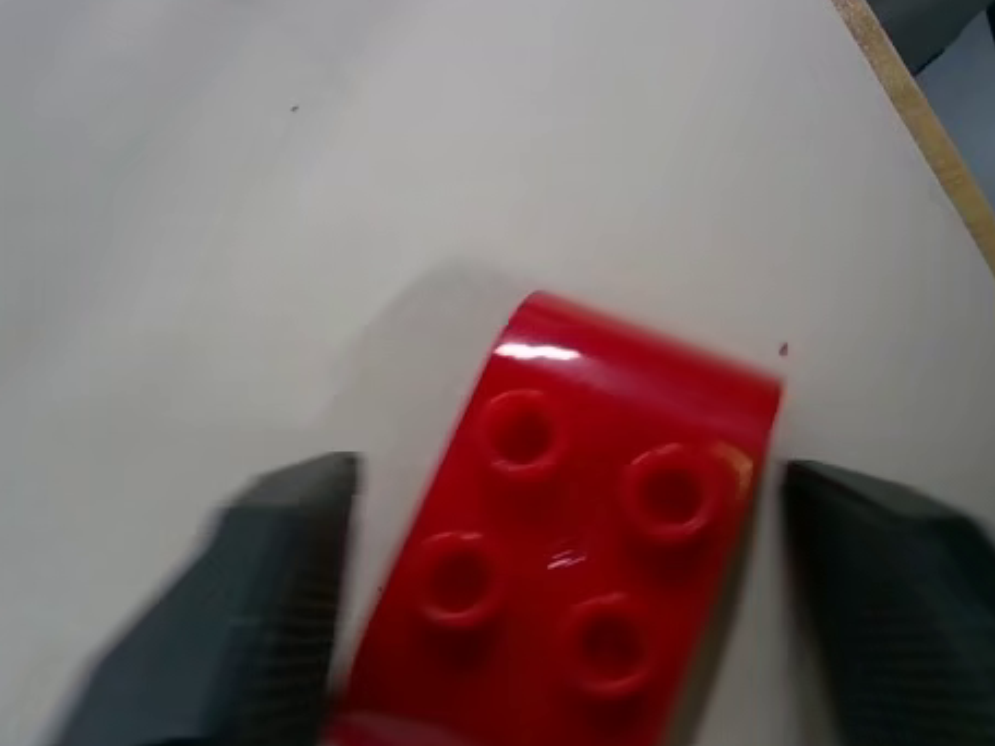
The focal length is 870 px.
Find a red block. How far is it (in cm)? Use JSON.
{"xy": [564, 572], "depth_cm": 8.5}
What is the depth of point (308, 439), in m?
0.11
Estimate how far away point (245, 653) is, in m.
0.07
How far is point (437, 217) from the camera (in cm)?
12.0
